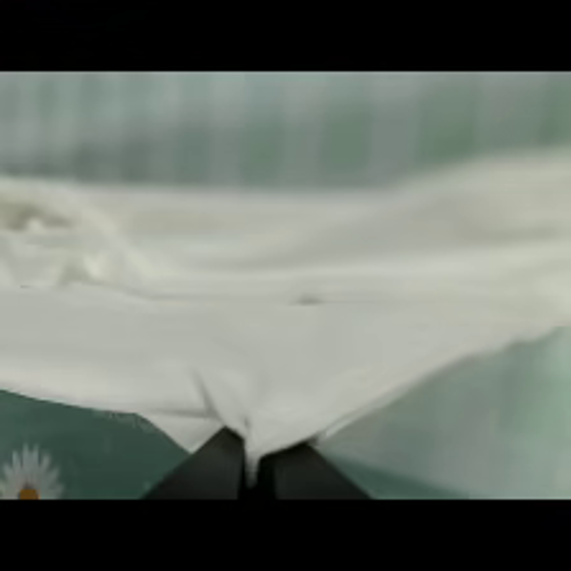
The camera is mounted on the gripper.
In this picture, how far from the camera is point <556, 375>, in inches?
Its depth is about 14.5 in.
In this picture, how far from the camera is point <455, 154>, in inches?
Its depth is about 15.6 in.
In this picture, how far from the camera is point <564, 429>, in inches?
Its depth is about 14.3 in.
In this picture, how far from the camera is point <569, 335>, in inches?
Its depth is about 14.5 in.
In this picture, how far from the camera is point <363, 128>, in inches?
Its depth is about 17.0 in.
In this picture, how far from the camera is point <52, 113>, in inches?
Its depth is about 25.9 in.
